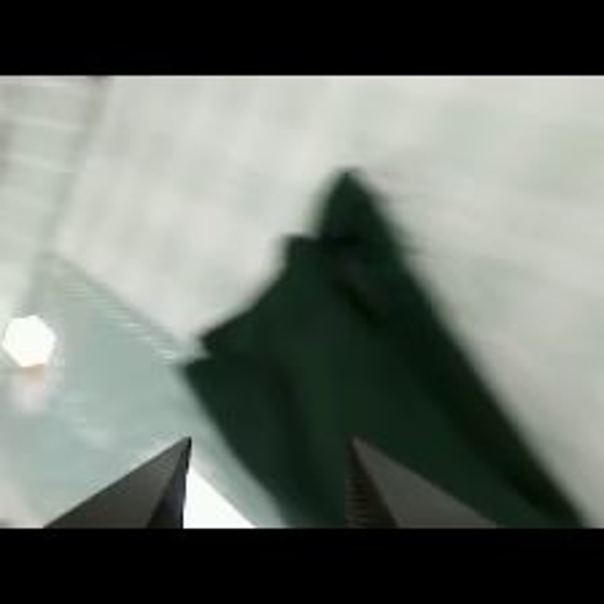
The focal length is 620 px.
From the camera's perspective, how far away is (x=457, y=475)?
36.5 centimetres

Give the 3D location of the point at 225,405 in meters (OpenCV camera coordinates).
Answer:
(-0.030, 0.057, 0.501)

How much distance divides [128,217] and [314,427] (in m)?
0.31

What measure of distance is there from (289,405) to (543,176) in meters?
0.22

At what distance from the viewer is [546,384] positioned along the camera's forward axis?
340mm

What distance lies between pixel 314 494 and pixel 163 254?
0.887 ft

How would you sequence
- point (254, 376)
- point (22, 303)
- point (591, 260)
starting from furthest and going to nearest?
point (22, 303), point (254, 376), point (591, 260)

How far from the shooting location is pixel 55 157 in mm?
732

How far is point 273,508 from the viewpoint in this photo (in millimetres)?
474

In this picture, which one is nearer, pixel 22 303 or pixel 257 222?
pixel 257 222

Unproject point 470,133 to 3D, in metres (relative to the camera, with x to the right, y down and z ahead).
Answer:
(0.125, -0.121, 0.371)

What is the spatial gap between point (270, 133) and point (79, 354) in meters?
0.33

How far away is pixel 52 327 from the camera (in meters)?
0.72

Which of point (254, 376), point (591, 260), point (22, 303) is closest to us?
point (591, 260)

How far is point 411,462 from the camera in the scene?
0.38 m

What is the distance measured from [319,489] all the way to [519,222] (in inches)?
8.50

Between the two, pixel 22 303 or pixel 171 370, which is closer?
pixel 171 370

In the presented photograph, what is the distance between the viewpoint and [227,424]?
19.59 inches

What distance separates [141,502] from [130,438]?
0.47m

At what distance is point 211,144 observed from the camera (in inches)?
21.18

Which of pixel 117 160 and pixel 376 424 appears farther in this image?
pixel 117 160

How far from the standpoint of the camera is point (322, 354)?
1.427ft

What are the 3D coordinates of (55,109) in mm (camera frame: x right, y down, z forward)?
(-246, -269, 736)
